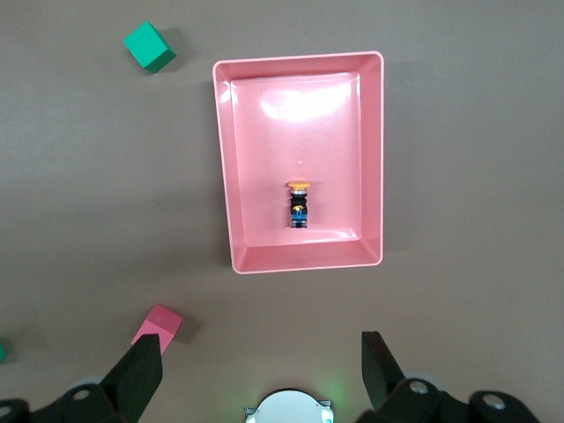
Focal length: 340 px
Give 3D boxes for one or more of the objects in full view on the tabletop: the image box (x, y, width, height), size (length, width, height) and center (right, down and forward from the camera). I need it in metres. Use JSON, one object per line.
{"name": "green block", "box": [123, 21, 53, 52], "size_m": [0.059, 0.052, 0.048], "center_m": [-0.203, -0.256, 0.538]}
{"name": "pink plastic tray", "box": [213, 52, 170, 221], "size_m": [0.326, 0.247, 0.085], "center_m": [0.032, -0.075, 0.566]}

